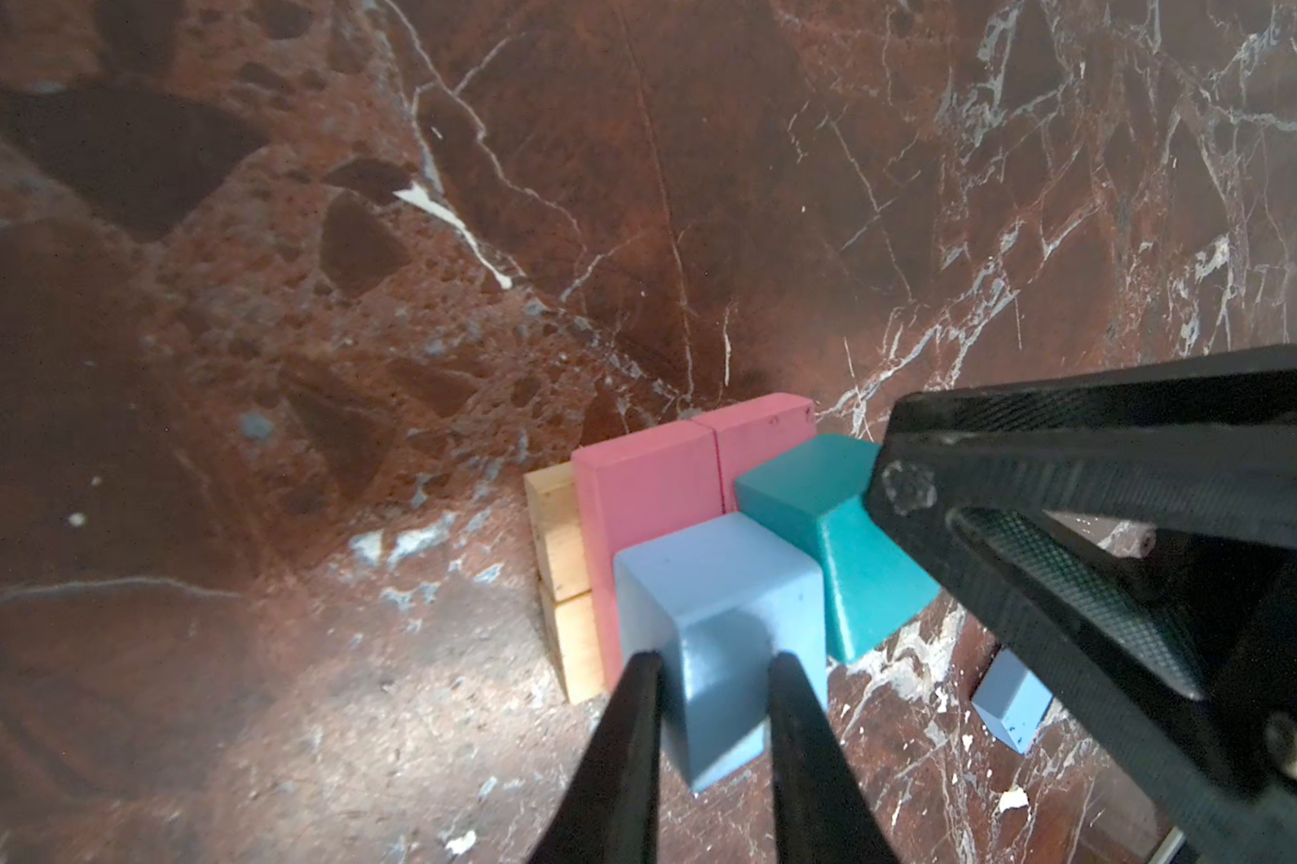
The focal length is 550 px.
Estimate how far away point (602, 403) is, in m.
0.137
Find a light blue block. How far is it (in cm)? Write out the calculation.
Location: (1011, 698)
Edges: (981, 683), (1042, 718)
Apparent size = √((1042 - 981)² + (718 - 683)²) = 70 px
Physical size ≈ 3.1 cm
Depth = focal length · physical size / apparent size = 550 · 3.1 / 70 = 24.4 cm
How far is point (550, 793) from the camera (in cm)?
14.1
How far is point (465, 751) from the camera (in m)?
0.128
